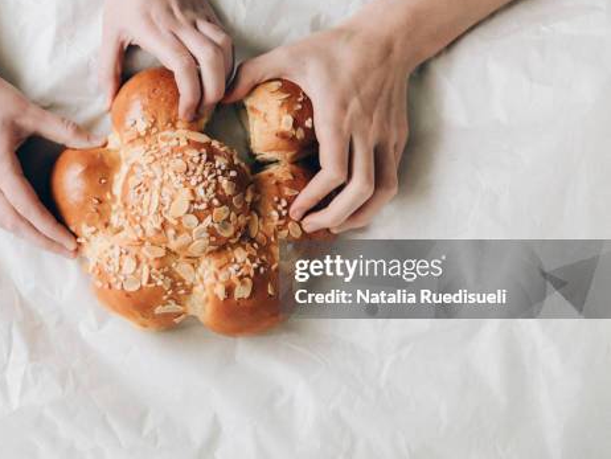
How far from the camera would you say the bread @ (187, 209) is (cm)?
It's 90.6 cm away.

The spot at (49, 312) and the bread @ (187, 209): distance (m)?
It's about 0.161 m.

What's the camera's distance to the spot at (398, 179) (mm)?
Approximately 987 mm.

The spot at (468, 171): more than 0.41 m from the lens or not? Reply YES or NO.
YES.

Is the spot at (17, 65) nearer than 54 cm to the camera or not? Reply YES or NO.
NO.

